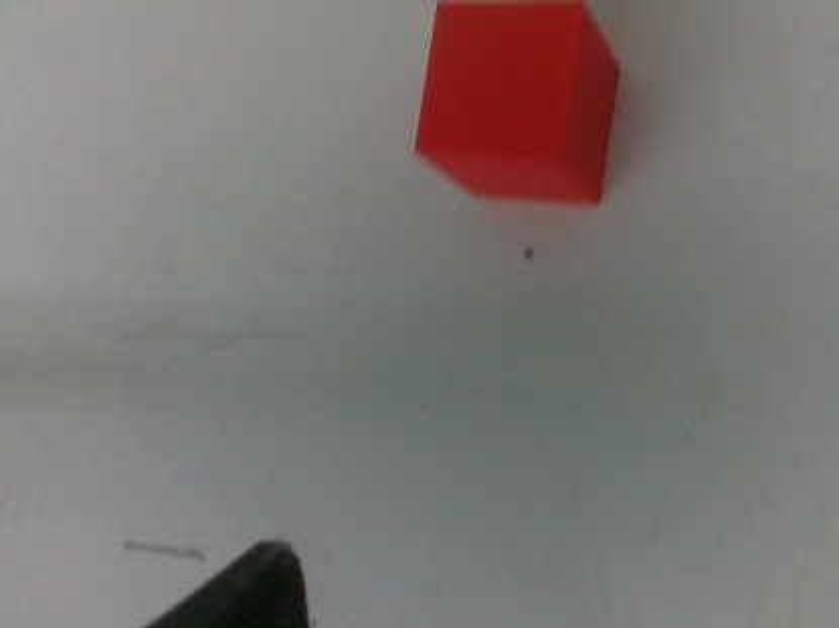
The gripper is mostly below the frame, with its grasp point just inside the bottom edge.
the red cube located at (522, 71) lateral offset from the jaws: Left 10mm.
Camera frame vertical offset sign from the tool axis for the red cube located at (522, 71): Up.
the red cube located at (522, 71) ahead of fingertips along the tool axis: 201mm.
